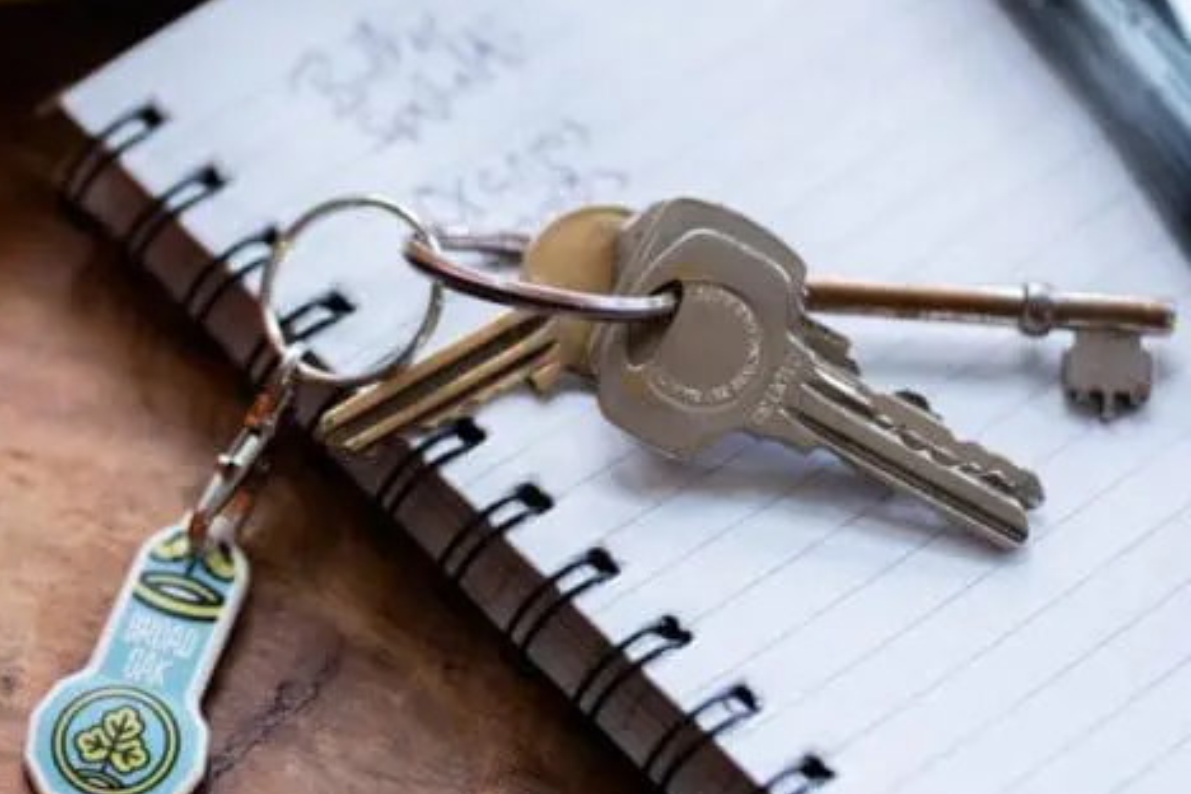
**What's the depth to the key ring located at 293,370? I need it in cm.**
42.9 centimetres

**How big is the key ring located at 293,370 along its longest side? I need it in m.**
0.053 metres

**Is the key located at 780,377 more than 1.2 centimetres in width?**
Yep

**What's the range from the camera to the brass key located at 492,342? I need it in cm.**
42.5 centimetres

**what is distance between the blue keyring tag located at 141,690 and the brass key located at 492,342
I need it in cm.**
6.4 centimetres

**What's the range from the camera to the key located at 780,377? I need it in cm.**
41.9 centimetres

